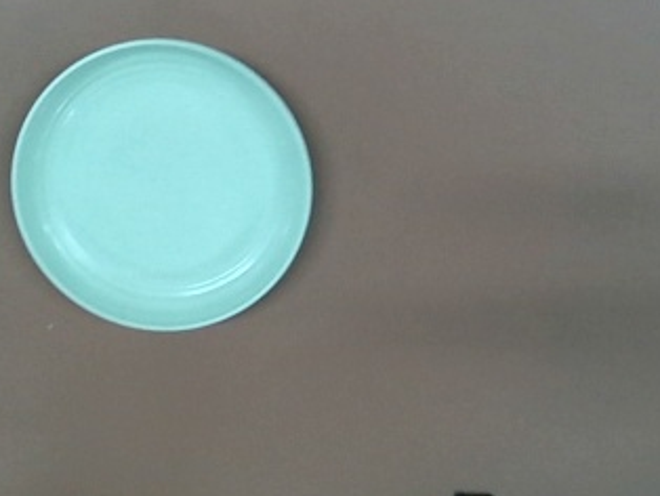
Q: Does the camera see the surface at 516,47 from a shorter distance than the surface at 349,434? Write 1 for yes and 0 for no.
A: 1
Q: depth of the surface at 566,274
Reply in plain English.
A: The camera is separated from the surface at 566,274 by 594 millimeters.
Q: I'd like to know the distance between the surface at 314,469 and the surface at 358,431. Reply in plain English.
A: The surface at 314,469 and the surface at 358,431 are 47 millimeters apart.
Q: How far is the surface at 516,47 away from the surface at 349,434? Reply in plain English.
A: From the surface at 516,47 to the surface at 349,434 it is 305 millimeters.
